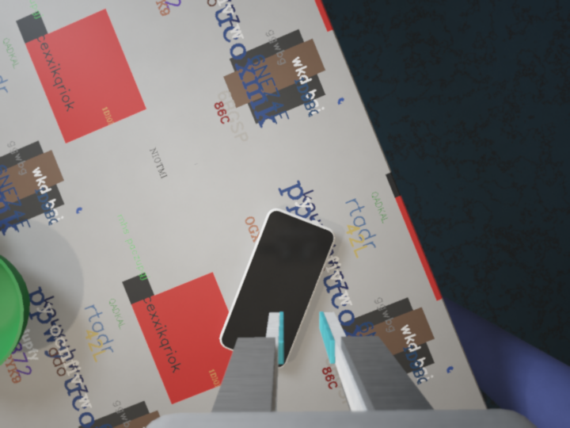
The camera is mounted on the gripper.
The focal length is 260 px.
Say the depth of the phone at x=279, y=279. 9.4 in.
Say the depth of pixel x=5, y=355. 8.8 in.
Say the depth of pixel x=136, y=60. 9.8 in.
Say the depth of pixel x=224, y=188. 9.7 in.
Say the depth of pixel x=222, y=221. 9.7 in.
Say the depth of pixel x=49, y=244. 9.9 in.
